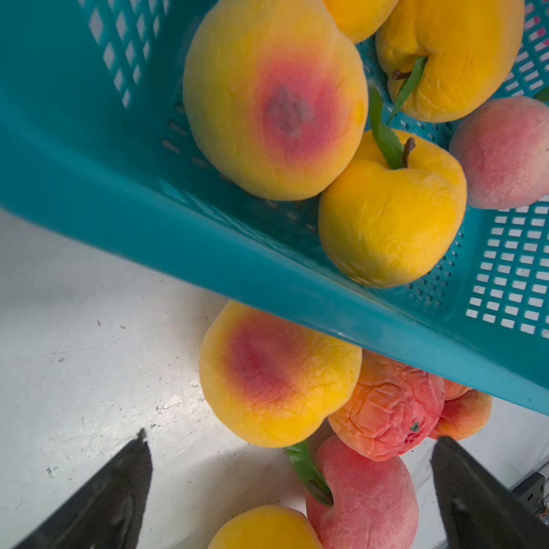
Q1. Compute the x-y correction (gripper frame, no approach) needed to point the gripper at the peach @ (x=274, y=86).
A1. To center the peach @ (x=274, y=86) on the tool axis, the gripper moves 0.2 cm to the left and 9.4 cm up.

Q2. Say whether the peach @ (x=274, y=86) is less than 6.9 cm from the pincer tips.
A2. No

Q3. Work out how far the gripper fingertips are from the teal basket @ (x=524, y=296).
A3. I estimate 25.1 cm.

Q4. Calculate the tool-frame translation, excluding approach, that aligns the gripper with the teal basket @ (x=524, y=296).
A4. It's 19.6 cm to the right and 3.9 cm down in the gripper's frame.

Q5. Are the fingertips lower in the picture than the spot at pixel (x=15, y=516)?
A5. No.

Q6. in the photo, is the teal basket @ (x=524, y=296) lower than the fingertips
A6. No.

